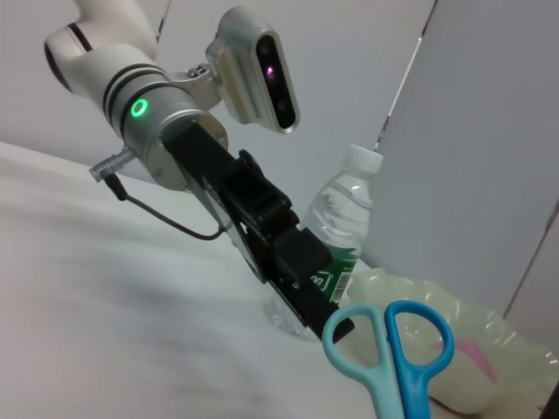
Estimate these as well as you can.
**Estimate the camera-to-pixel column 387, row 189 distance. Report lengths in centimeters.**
87.7

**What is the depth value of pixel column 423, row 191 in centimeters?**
79.1

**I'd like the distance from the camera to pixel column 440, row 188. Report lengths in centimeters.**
75.8

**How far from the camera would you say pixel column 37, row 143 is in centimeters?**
77.0

